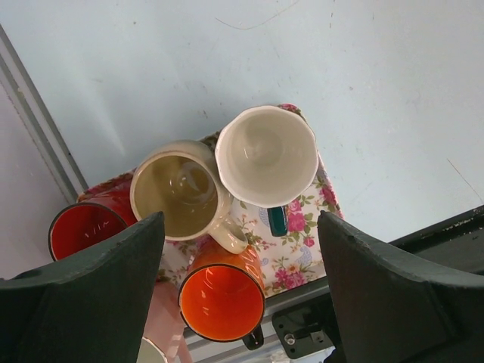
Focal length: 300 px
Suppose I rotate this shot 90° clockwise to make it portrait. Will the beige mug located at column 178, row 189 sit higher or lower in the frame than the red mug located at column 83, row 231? Lower
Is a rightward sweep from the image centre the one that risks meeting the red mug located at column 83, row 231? No
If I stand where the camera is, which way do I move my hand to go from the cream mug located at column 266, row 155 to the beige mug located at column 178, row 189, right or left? Left
